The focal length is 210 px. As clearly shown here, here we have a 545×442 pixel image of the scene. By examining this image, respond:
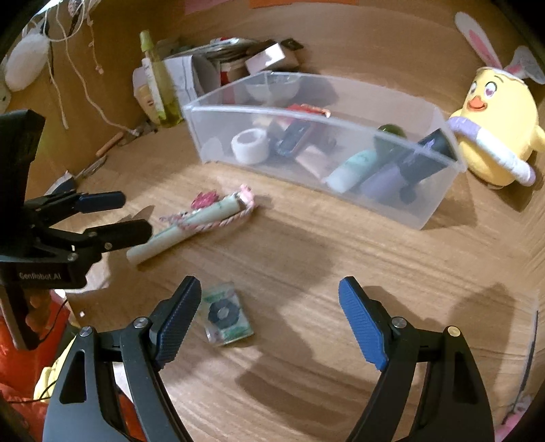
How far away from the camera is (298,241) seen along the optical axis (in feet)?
0.521

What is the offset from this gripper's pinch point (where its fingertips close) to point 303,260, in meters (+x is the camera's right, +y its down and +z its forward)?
(0.024, -0.011, 0.018)

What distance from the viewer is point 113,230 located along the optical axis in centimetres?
11.3

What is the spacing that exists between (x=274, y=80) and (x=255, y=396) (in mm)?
364

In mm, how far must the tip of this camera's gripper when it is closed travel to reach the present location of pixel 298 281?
21

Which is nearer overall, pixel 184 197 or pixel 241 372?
pixel 241 372

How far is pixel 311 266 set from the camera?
0.144 metres

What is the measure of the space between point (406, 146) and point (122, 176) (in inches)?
13.90

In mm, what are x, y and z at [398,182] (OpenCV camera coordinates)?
(97, -32, 133)

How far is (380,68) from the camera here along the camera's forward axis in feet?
0.816

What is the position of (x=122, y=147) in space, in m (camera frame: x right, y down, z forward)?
(-0.313, -0.168, 0.349)

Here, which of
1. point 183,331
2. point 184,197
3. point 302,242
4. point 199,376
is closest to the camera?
point 183,331

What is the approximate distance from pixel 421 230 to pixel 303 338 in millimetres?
136

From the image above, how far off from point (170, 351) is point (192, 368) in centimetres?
5.8

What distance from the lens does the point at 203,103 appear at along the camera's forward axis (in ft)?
0.651

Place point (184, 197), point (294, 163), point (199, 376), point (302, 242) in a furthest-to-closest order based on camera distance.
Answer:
point (184, 197)
point (294, 163)
point (302, 242)
point (199, 376)

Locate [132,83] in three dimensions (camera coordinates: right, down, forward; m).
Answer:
(-0.327, -0.342, 0.337)

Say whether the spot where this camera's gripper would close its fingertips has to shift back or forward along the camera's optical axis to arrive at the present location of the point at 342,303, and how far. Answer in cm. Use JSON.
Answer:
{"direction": "back", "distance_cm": 2.2}

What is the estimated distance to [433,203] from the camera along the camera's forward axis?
124 mm

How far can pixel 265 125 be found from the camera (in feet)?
0.528

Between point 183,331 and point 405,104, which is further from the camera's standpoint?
point 405,104

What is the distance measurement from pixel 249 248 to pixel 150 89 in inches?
14.79

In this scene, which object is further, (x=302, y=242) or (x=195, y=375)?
(x=302, y=242)

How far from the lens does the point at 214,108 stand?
0.553 feet

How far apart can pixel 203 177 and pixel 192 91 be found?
188 mm

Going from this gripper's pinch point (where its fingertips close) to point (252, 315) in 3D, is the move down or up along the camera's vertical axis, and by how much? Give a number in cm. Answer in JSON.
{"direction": "down", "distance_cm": 2.1}

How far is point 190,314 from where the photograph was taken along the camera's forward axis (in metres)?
0.092
